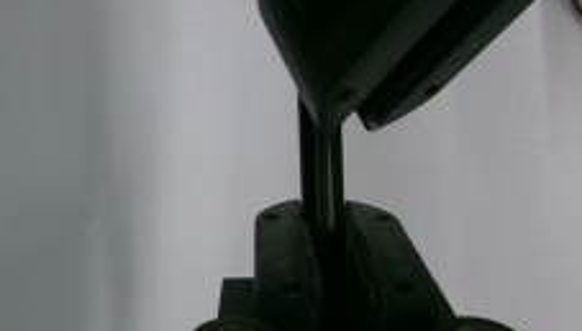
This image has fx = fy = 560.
In terms of distance to the camera, which is greater: the spot at pixel x=296, y=144 or the spot at pixel x=496, y=242?
Answer:
spot at pixel x=496, y=242
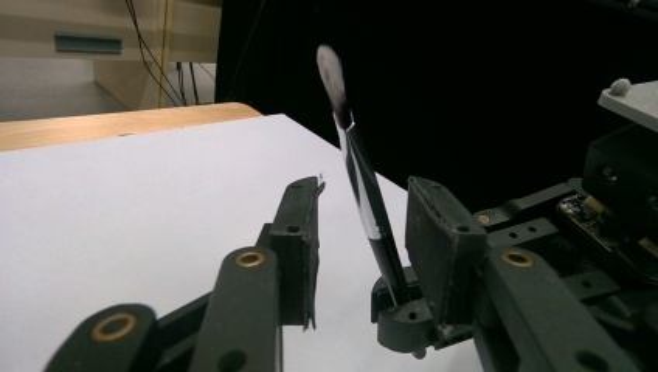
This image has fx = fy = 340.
In terms of distance to the camera, which is greater: the spot at pixel x=118, y=234 or the spot at pixel x=641, y=93?
Answer:
spot at pixel x=118, y=234
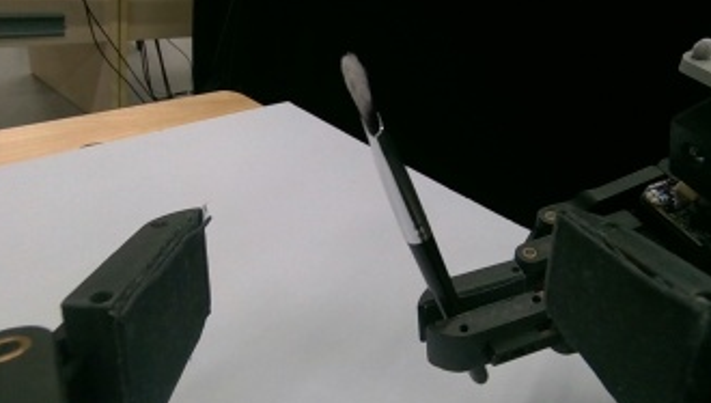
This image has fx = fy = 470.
In terms of distance to the camera, which is greater: the spot at pixel x=291, y=263 or the spot at pixel x=37, y=350?
Answer:
spot at pixel x=291, y=263
